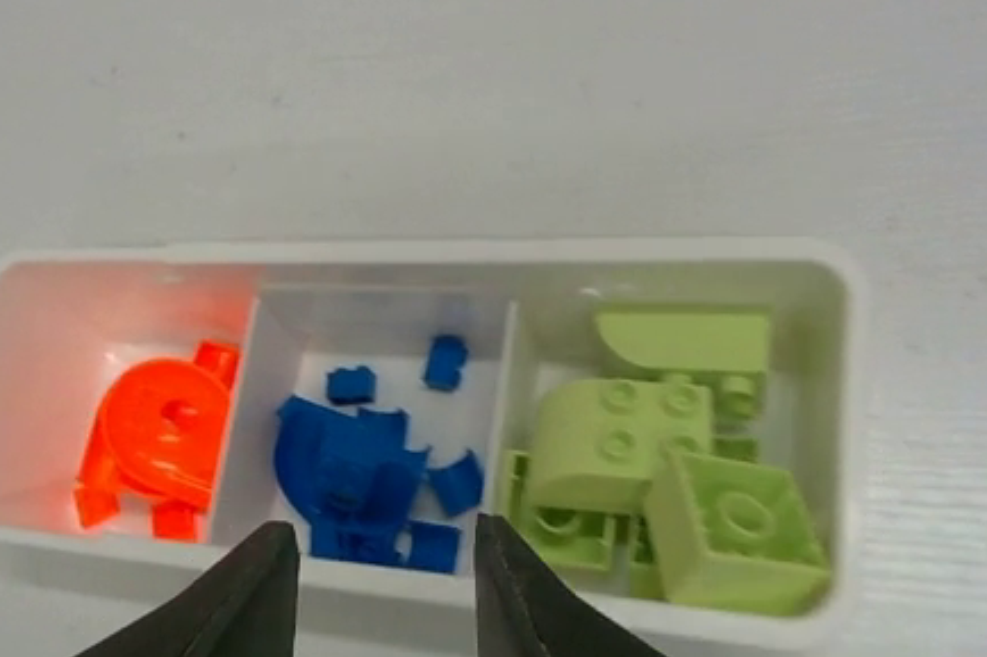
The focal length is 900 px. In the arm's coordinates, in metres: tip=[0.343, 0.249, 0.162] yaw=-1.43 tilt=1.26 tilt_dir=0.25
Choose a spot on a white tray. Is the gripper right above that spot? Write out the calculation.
White tray: at (60, 319)
Spot straight below the gripper: (555, 638)
Offset right in the picture ≈ -0.169 m
Offset up in the picture ≈ 0.121 m
Picture right, in the arm's axes = (cos(yaw), sin(yaw)) = (cos(-1.43), sin(-1.43)) = (0.140, -0.990)
Picture up, in the arm's axes = (-sin(yaw), cos(yaw)) = (0.990, 0.140)
Move = offset right · picture right + offset up · picture up = -0.169 · (0.140, -0.990) + 0.121 · (0.990, 0.140) = (0.096, 0.184) m
Target = tip + move = (0.343, 0.249) + (0.096, 0.184) = (0.439, 0.433) m
Distance to move = √(0.096² + 0.184²) = 0.208 m
Lined up (within 0.02 m)? 0.208 ≥ 0.02, so no
